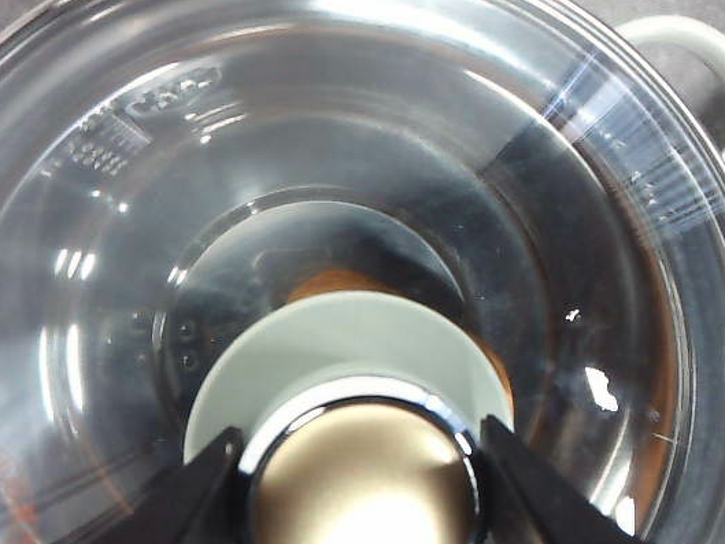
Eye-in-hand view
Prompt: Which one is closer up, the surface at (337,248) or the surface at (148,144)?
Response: The surface at (148,144).

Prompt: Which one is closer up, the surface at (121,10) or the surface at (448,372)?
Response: The surface at (448,372).

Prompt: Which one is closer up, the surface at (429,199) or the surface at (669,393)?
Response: The surface at (669,393).

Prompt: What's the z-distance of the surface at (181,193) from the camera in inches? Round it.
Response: Approx. 9 inches.

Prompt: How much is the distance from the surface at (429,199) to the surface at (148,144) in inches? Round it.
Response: Approx. 4 inches.

